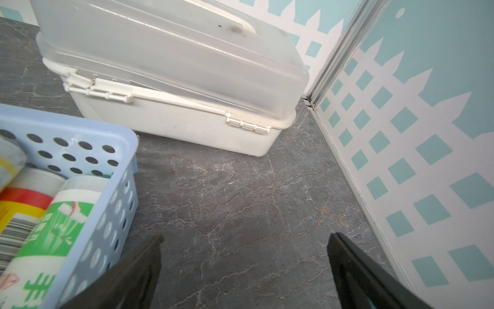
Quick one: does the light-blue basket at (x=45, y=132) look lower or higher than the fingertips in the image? higher
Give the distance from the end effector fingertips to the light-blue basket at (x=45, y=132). 6in
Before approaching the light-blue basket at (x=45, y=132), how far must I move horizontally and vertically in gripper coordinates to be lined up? left by 5in, up by 2in
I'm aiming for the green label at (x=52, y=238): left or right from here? left
